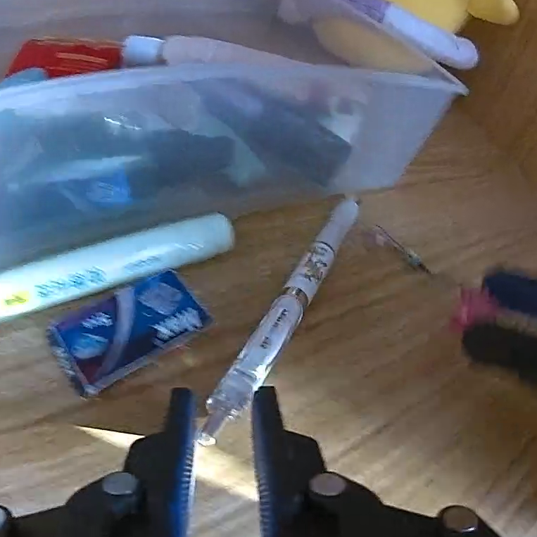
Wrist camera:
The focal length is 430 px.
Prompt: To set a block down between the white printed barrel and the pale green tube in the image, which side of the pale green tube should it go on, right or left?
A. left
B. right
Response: B. right

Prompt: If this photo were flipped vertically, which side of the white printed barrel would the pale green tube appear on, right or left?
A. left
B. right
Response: A. left

